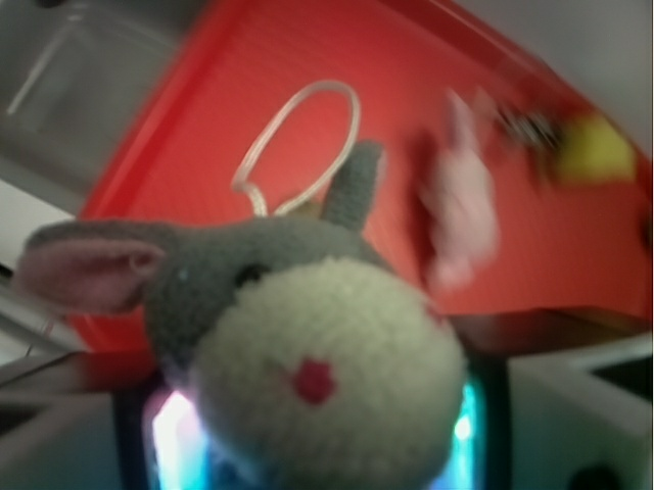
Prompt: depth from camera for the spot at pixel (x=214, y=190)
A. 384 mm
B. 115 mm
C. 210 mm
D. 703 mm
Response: C. 210 mm

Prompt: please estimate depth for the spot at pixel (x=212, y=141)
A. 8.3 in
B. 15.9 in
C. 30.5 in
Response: A. 8.3 in

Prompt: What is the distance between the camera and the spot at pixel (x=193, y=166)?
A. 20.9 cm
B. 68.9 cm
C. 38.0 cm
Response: A. 20.9 cm

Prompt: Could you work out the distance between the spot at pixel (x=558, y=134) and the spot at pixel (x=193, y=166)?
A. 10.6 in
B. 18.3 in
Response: A. 10.6 in

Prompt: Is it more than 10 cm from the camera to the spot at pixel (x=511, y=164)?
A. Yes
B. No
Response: A. Yes

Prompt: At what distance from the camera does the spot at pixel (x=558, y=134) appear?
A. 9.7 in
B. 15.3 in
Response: A. 9.7 in

